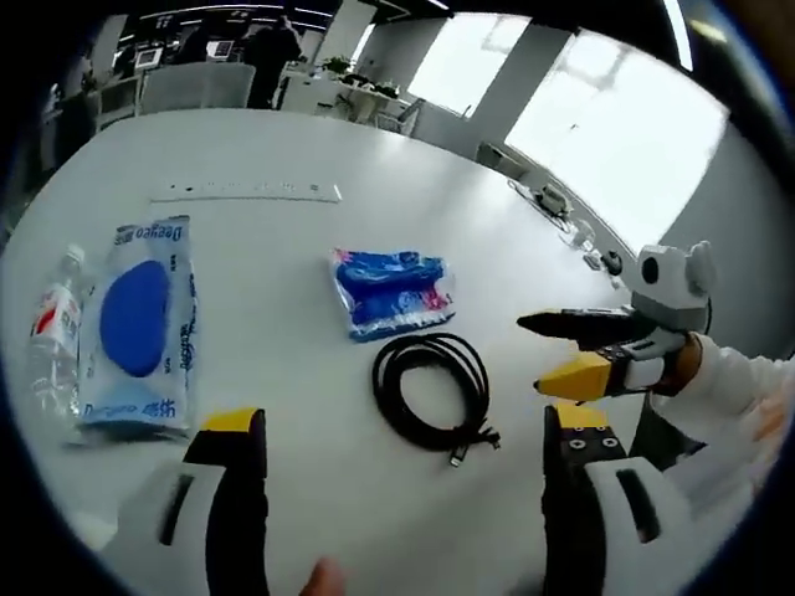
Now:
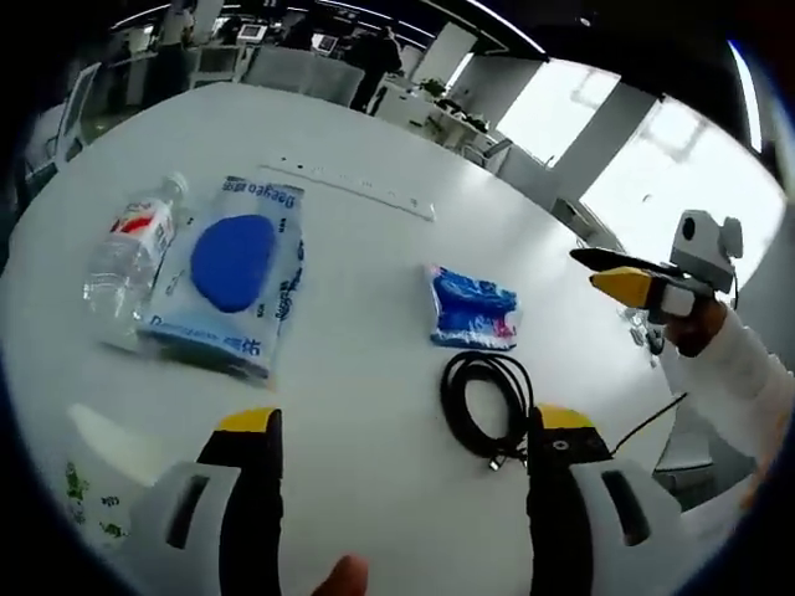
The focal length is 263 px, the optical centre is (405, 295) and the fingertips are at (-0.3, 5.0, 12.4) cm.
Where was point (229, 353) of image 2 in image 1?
[147, 423]
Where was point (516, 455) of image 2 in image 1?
[479, 439]
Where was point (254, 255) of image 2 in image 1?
[152, 305]
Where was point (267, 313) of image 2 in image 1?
[173, 366]
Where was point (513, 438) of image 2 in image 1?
[474, 423]
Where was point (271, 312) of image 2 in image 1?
[176, 364]
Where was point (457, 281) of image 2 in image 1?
[369, 263]
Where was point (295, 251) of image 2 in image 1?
[187, 288]
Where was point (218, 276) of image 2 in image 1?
[125, 341]
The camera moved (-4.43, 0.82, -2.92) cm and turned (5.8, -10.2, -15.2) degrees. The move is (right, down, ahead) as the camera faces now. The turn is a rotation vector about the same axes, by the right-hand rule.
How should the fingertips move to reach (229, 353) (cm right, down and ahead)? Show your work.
Same point in image 1: (147, 423)
Lens distortion: too large to triangulate
Depth ≈ 13.8 cm
Right of the camera ≈ -11.3 cm
Down from the camera ≈ 3.8 cm
From the fingertips = (right, down, depth) − fingertips = (-11.3, 3.8, 13.8) − (-0.3, 5.0, 12.4) = (-11.0, -1.2, 1.4) cm
Would the fingertips close on that exact spot? no
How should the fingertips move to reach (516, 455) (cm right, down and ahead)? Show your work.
Same point in image 1: (479, 439)
Lens distortion: too large to triangulate
Depth ≈ 19.5 cm
Right of the camera ≈ 10.3 cm
Down from the camera ≈ 14.9 cm
From the fingertips = (right, down, depth) − fingertips = (10.3, 14.9, 19.5) − (-0.3, 5.0, 12.4) = (10.6, 9.9, 7.1) cm
Would the fingertips close on that exact spot? no
